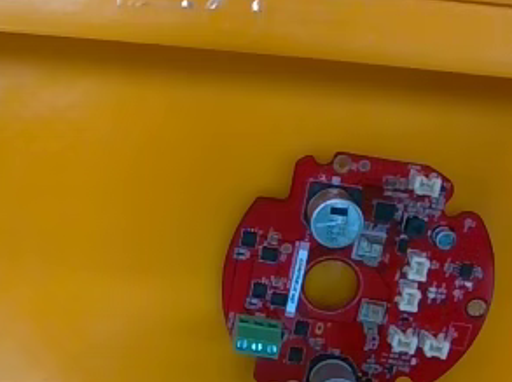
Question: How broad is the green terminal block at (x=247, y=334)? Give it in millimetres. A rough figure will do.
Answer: To grasp the green terminal block at (x=247, y=334), the gripper must open about 16 millimetres.

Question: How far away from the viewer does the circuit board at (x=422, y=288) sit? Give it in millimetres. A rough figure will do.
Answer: The estimated depth of the circuit board at (x=422, y=288) from the camera is 230 millimetres.

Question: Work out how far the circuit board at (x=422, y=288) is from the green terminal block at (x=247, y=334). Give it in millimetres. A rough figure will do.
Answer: Measured in 3D, the distance from the circuit board at (x=422, y=288) to the green terminal block at (x=247, y=334) is 60 millimetres.

